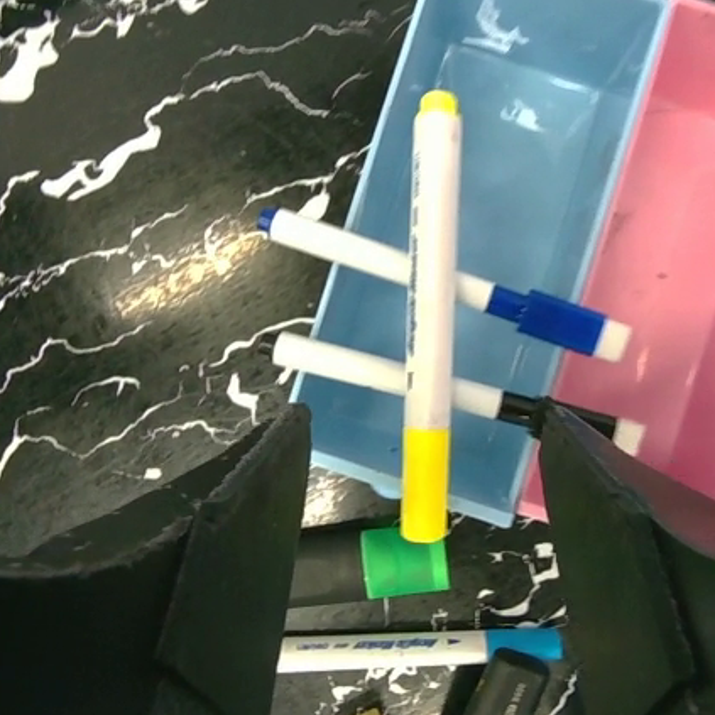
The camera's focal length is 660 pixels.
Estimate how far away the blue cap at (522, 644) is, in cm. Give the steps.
Actual size ≈ 3.1 cm
Endpoints: (487, 644), (562, 644)
Size in pixels = 562 - 487 = 75 px
Depth = focal length * actual size / size in pixels = 660 * 3.1 / 75 = 27.3 cm
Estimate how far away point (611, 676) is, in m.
0.091
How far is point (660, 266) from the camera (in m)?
0.272
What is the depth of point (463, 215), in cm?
27.0
